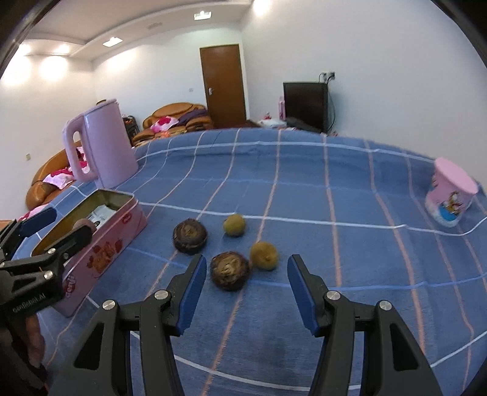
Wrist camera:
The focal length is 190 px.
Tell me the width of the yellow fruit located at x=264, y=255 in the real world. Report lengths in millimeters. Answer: Looks like 28mm.
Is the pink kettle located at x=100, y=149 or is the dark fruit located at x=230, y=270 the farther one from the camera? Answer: the pink kettle
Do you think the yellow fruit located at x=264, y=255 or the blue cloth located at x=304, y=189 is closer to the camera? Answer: The yellow fruit, I think.
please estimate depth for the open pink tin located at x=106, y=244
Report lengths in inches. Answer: Maybe 7.3in.
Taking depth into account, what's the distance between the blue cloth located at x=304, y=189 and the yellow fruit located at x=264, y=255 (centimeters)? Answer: It's about 15.7cm.
